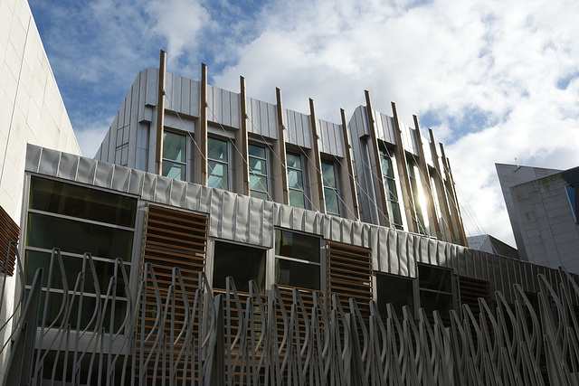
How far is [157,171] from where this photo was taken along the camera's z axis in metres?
14.1

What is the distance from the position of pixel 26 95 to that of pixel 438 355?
880cm

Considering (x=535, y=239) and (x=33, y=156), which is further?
(x=535, y=239)

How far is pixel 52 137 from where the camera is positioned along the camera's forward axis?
39.7 feet

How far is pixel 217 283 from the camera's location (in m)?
12.2

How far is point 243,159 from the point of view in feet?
52.5

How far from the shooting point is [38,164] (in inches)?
412

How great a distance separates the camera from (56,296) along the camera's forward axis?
9891mm

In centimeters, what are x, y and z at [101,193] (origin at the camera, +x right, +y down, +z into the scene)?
(-370, 2, 1123)

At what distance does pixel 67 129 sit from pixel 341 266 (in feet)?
24.4

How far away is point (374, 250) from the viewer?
1498cm

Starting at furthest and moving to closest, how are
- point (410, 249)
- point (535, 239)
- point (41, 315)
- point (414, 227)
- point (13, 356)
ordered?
point (535, 239)
point (414, 227)
point (410, 249)
point (41, 315)
point (13, 356)

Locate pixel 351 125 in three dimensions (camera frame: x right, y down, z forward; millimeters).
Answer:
(2189, -2396, 20109)

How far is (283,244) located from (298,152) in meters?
5.58

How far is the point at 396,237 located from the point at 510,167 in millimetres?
21331

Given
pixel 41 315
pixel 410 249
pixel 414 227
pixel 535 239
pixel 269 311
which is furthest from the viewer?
pixel 535 239

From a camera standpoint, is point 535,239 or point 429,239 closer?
point 429,239

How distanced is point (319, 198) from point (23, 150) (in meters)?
9.06

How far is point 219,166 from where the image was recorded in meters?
16.3

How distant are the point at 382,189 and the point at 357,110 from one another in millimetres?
3340

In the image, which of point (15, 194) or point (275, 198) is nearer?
point (15, 194)

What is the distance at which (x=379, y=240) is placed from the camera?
1520 cm

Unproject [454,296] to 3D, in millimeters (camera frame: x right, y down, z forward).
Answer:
(4707, 2940, 16234)
